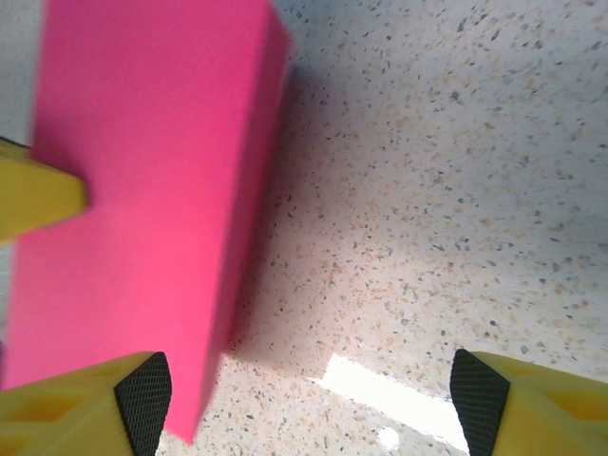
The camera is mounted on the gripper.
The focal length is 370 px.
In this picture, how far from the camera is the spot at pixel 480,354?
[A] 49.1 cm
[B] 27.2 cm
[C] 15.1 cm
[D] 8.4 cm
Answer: D
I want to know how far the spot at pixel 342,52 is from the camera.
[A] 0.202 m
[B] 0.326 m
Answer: A
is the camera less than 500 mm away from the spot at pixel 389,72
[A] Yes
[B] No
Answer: A
